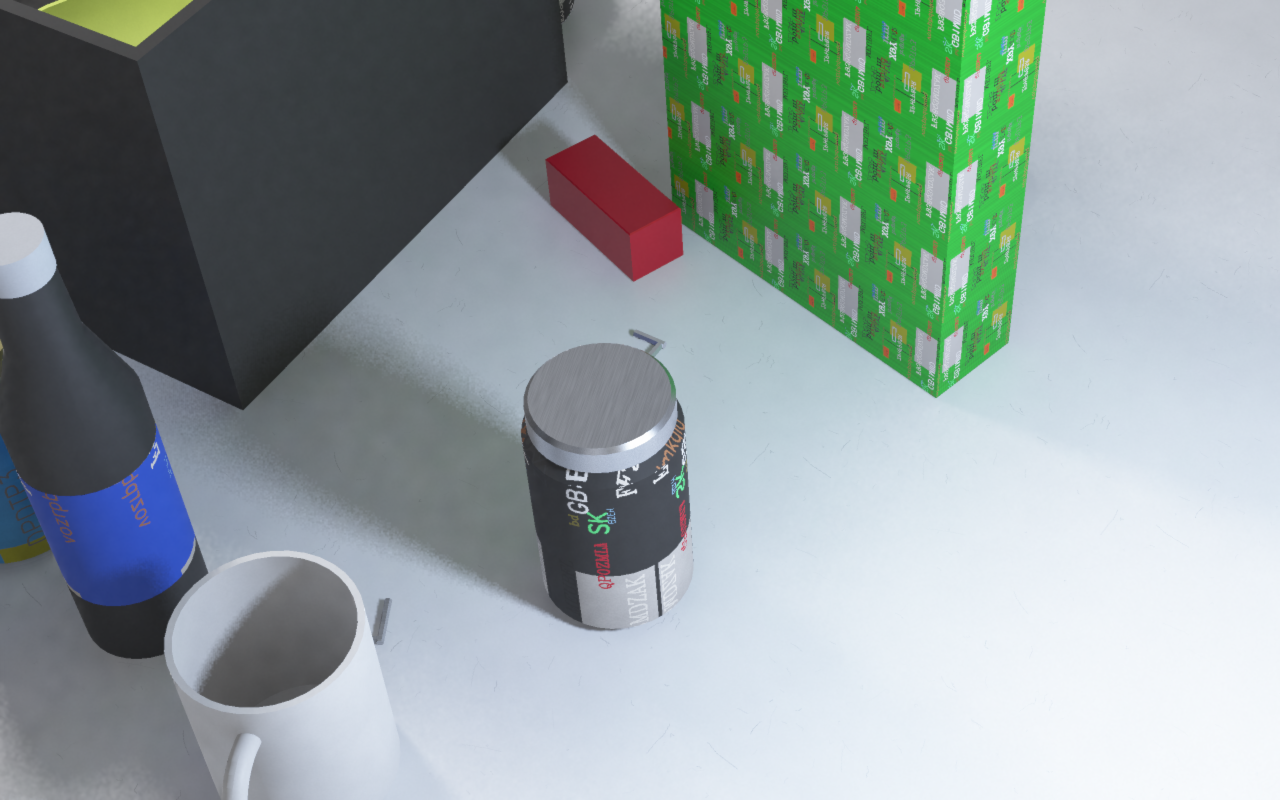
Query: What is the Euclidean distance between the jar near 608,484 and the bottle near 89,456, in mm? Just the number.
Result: 211
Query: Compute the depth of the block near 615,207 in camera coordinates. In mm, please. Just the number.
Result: 1039
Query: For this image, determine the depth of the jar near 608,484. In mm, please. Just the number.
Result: 817
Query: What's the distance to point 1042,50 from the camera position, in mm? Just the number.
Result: 1163
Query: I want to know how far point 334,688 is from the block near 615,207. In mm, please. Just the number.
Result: 358
